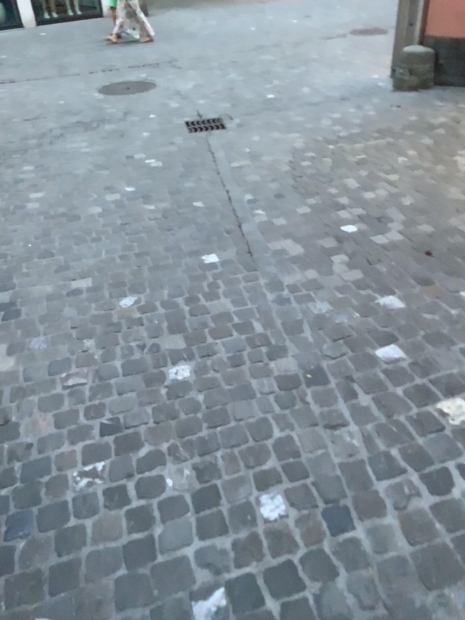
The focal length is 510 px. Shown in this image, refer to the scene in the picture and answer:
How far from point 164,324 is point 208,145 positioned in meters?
2.77

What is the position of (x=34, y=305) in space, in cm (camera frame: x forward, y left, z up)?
(252, 98, -1)

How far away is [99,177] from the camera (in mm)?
4094

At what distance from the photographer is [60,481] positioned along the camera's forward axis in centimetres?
161

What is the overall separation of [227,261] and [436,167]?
191 centimetres

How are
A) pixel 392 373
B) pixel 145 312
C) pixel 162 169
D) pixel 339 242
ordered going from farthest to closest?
1. pixel 162 169
2. pixel 339 242
3. pixel 145 312
4. pixel 392 373

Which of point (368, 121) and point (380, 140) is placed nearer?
point (380, 140)

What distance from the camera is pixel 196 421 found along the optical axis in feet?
5.88

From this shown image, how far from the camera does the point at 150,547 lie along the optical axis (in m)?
1.40

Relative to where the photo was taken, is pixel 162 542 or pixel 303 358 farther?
pixel 303 358

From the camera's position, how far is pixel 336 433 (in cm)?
171

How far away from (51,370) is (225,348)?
713 mm

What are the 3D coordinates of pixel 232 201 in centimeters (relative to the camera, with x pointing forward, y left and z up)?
(350, -1, 70)

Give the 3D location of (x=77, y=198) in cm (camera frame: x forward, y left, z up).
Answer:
(372, 112, 76)

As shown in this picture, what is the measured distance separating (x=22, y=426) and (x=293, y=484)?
3.21 feet

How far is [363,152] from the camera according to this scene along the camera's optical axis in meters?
4.11

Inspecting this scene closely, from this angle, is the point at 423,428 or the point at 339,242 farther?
the point at 339,242

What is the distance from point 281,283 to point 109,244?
1.12 meters

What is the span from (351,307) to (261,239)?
0.84m

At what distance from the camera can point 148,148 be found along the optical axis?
4668mm

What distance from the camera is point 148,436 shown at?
1746 millimetres

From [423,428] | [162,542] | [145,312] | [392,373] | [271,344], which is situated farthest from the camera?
[145,312]

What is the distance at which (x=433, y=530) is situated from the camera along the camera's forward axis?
1.40m
